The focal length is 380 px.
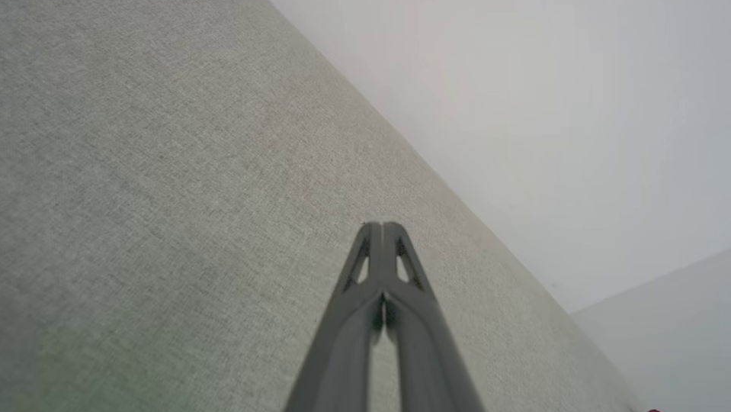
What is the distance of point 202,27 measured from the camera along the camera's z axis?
0.26 meters

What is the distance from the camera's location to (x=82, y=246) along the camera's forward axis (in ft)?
0.48

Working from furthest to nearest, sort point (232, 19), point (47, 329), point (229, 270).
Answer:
point (232, 19)
point (229, 270)
point (47, 329)

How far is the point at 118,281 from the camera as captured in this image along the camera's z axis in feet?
0.49

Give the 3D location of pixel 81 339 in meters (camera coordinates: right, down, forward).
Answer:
(-0.098, 0.046, 0.135)

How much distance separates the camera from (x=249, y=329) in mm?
177

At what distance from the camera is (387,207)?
29.9 cm

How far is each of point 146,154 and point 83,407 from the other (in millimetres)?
108

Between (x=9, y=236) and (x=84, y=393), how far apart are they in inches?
2.39

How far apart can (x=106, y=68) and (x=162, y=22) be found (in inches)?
2.59

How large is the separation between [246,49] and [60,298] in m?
0.21

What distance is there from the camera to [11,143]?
5.83 inches

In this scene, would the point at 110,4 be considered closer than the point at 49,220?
No

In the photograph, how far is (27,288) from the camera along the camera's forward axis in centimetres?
13.1

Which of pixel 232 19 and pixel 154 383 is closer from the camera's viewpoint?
pixel 154 383

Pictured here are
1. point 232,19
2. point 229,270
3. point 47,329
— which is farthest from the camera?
point 232,19

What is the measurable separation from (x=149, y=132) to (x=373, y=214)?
15.3cm

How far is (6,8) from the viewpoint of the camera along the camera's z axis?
17.2 centimetres

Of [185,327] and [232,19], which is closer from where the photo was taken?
[185,327]

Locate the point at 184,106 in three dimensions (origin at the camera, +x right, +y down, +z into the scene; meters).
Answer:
(-0.104, -0.057, 0.215)

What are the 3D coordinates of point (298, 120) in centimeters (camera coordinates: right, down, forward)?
(-5.1, -6.5, 28.1)

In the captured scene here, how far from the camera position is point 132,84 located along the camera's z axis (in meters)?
0.20

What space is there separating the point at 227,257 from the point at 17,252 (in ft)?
0.25
